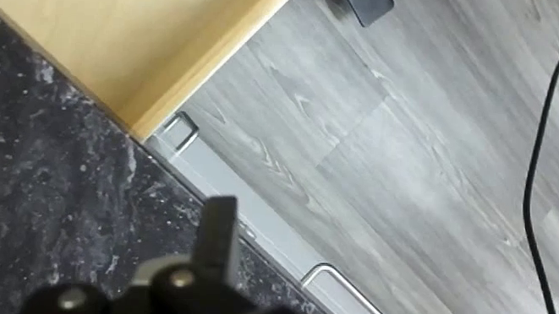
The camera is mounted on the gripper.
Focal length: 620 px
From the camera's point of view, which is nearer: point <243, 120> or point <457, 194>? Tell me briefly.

It looks like point <243, 120> is nearer.

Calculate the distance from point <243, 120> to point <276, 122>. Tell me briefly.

I'd say 0.07 m.

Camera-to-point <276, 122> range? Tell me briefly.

The camera is 1.31 m from point <276, 122>.

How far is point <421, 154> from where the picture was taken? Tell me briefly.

Estimated at 1.44 m.

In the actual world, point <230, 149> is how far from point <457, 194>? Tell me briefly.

0.58 m

